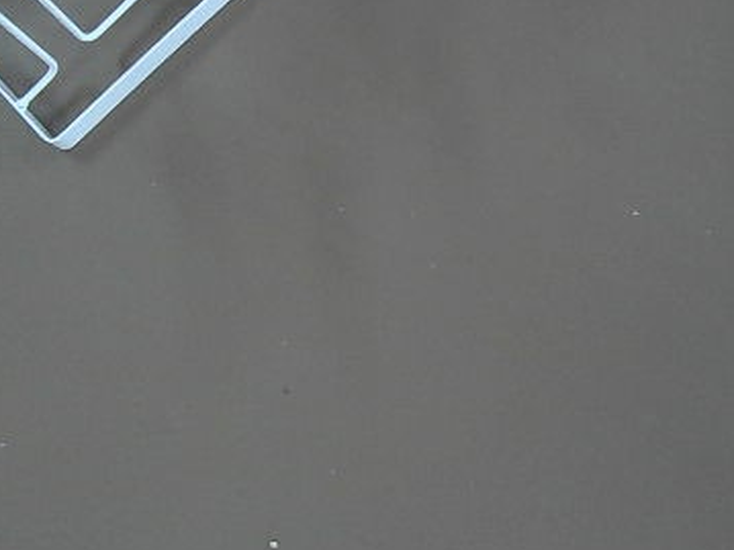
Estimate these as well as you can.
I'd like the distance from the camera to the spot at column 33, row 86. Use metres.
0.433m
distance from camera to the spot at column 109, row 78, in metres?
0.433m
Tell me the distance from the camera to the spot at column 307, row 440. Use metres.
0.403m
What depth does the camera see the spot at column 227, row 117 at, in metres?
0.424m
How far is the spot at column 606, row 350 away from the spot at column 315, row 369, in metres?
0.121m
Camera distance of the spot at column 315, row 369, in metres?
0.406m
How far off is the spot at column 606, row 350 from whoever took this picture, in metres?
0.391m
